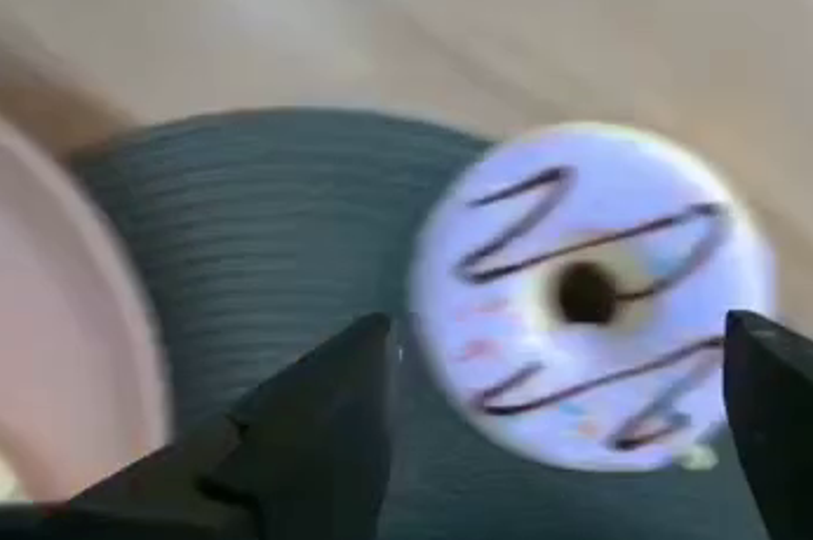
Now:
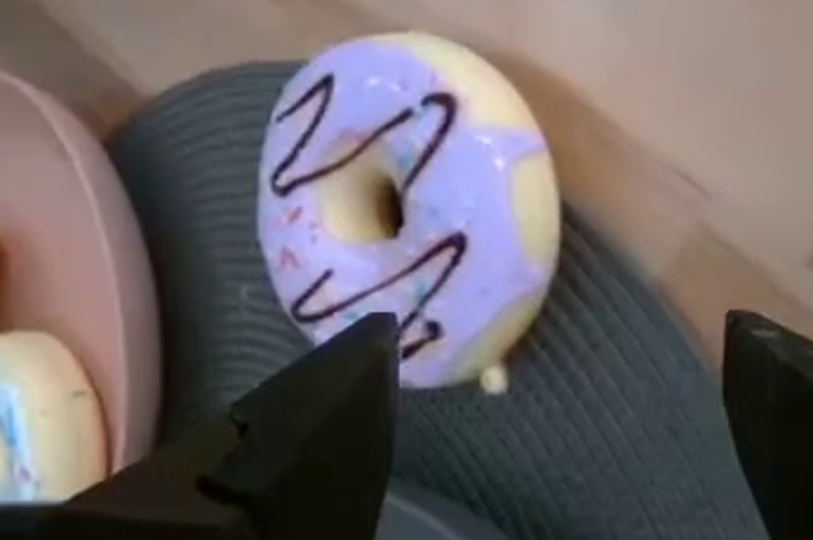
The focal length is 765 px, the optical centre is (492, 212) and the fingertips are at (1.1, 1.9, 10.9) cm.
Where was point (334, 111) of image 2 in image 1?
[570, 205]
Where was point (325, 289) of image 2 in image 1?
[531, 382]
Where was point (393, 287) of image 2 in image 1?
[628, 381]
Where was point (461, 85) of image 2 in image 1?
[718, 195]
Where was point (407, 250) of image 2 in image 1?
[657, 348]
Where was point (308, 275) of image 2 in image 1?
[505, 367]
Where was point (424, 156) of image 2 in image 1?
[691, 261]
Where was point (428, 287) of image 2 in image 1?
[676, 382]
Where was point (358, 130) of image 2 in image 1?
[600, 227]
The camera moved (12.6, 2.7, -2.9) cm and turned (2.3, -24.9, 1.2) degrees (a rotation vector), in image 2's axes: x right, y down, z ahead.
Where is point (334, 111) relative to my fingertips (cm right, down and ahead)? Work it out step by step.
Match in image 1: (570, 205)
Lens distortion: small
With the camera's turn undone = (570, 205) rotated by (-2.3, 24.9, -1.2) degrees = (947, 232)
Parallax in x = 947 - 334 = 613 px
Pixels from centre = 947 - 492 = 455 px
Depth = (focal length × move right - pixels from centre × move ahead) / parallax = (765 × 12.6 - 455 × (-2.9)) / 613 = (9639 - (-1319.5)) / 613 = 10958.5 / 613 = 17.9 cm
Right of the camera = (x - centre x) × depth / focal length = (334 - 492) × 17.9 / 765 = -3.7 cm
Down from the camera = (y - centre y) × depth / focal length = (111 - 212) × 17.9 / 765 = -2.4 cm
From the fingertips = (right, down, depth) - fingertips = (-3.7, -2.4, 17.9) - (1.1, 1.9, 10.9) = (-4.8, -4.3, 7.0) cm
Between the fingers? no
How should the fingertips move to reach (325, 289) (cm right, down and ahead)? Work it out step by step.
Match in image 1: (531, 382)
Lens distortion: small
With the camera's turn undone = (531, 382) rotated by (-2.3, 24.9, -1.2) degrees = (903, 435)
Parallax in x = 903 - 325 = 578 px
Pixels from centre = 903 - 492 = 411 px
Depth = (focal length × move right - pixels from centre × move ahead) / parallax = (765 × 12.6 - 411 × (-2.9)) / 578 = (9639 - (-1191.9)) / 578 = 10830.9 / 578 = 18.7 cm
Right of the camera = (x - centre x) × depth / focal length = (325 - 492) × 18.7 / 765 = -4.1 cm
Down from the camera = (y - centre y) × depth / focal length = (289 - 212) × 18.7 / 765 = 1.9 cm
From the fingertips = (right, down, depth) - fingertips = (-4.1, 1.9, 18.7) - (1.1, 1.9, 10.9) = (-5.2, 0.0, 7.8) cm
Between the fingers? no
